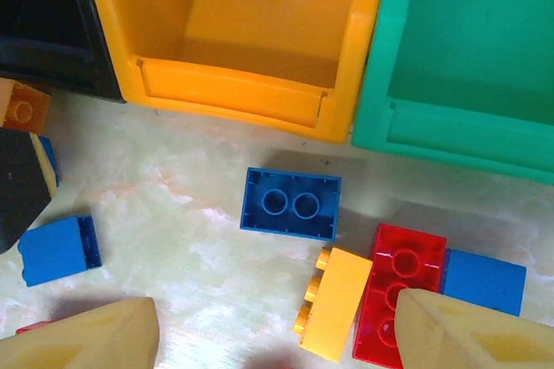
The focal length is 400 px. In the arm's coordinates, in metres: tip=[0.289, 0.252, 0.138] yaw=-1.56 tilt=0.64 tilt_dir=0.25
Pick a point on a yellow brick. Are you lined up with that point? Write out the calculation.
Yellow brick: at (333, 304)
Spot straight below the gripper: (315, 266)
Error right in the picture ~ 0.010 m
Error up in the picture ~ -0.014 m
Picture right, in the arm's axes = (cos(yaw), sin(yaw)) = (cos(-1.56), sin(-1.56)) = (0.011, -1.000)
Picture up, in the arm's axes = (-sin(yaw), cos(yaw)) = (1.000, 0.011)
Move = error right * picture right + error up * picture up = 0.010 * (0.011, -1.000) + (-0.014) * (1.000, 0.011) = (-0.014, -0.010) m
Target = tip + move = (0.289, 0.252) + (-0.014, -0.010) = (0.275, 0.242) m
Length of the move = sqrt((-0.014)**2 + (-0.010)**2) = 0.017 m
Lined up (within 0.02 m)? 0.017 < 0.02, so yes
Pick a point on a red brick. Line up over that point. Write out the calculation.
Red brick: at (406, 263)
Spot straight below the gripper: (315, 266)
Error right in the picture ~ 0.044 m
Error up in the picture ~ 0.002 m
Picture right, in the arm's axes = (cos(yaw), sin(yaw)) = (cos(-1.56), sin(-1.56)) = (0.011, -1.000)
Picture up, in the arm's axes = (-sin(yaw), cos(yaw)) = (1.000, 0.011)
Move = error right * picture right + error up * picture up = 0.044 * (0.011, -1.000) + 0.002 * (1.000, 0.011) = (0.002, -0.044) m
Target = tip + move = (0.289, 0.252) + (0.002, -0.044) = (0.291, 0.208) m
Length of the move = sqrt(0.002**2 + (-0.044)**2) = 0.044 m
Already lined up (within 0.02 m)? 0.044 >= 0.02, so no
